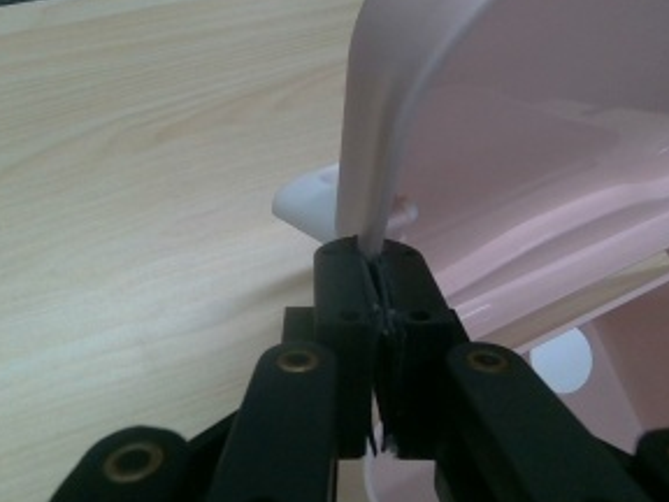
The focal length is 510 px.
**Question:** Please estimate how far the spot at pixel <8, 249> lies from the spot at pixel <265, 389>. Give it in centimetres. Format: JSON
**Answer:** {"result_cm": 28.7}

**Question:** What's the distance from my viewpoint to the spot at pixel <421, 328> (centimetres)? Format: JSON
**Answer:** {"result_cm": 8.0}

**Question:** Does the camera see the spot at pixel <240, 238> at a greater distance than the spot at pixel <265, 389>? Format: JSON
**Answer:** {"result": true}

**Question:** How much is the distance from the spot at pixel <96, 287> to the spot at pixel <10, 82> (centimetres)? Format: JSON
**Answer:** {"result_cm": 14.1}

